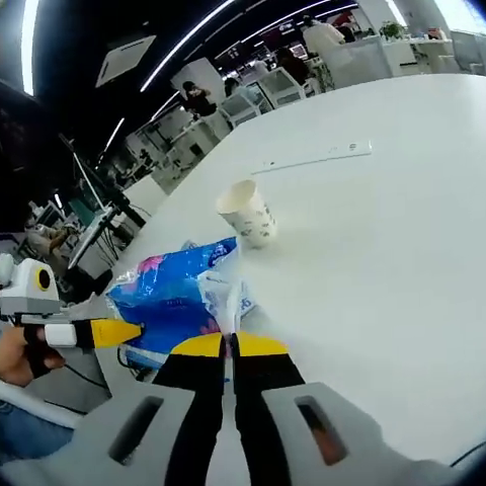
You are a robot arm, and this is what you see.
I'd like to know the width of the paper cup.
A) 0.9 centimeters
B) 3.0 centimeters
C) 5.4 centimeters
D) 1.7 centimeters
C

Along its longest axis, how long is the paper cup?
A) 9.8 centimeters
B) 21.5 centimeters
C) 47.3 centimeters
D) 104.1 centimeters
A

